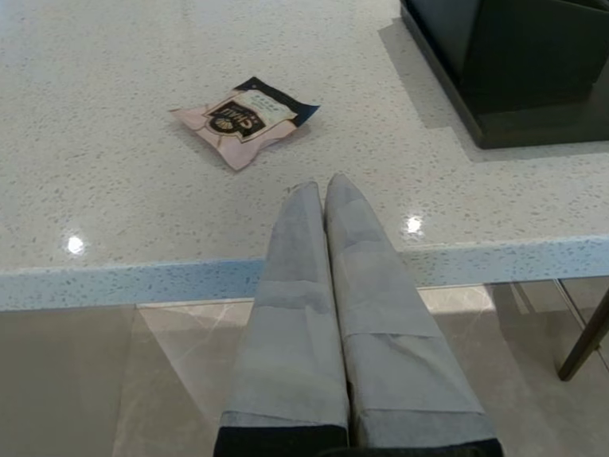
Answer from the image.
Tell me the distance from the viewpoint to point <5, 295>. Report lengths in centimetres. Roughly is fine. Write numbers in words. thirty centimetres
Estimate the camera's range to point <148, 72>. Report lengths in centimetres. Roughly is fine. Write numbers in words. forty-five centimetres
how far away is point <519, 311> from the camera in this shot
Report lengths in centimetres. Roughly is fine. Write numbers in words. one hundred thirty-four centimetres
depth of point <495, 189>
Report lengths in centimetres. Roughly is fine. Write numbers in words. thirty-six centimetres
